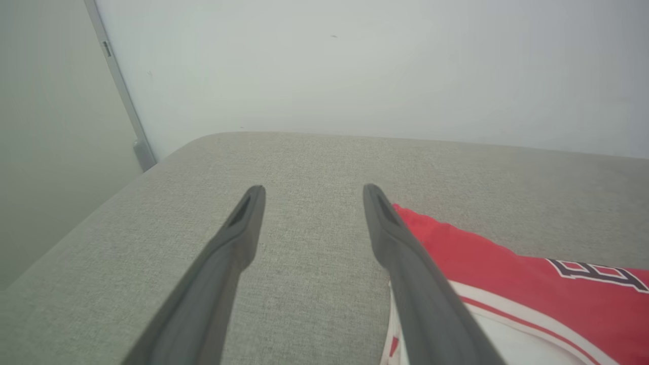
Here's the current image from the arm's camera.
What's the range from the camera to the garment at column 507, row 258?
21.1 centimetres
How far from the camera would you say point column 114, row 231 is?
27.8 centimetres
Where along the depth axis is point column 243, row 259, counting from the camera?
8.0 centimetres
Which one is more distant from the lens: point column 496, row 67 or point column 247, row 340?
point column 496, row 67
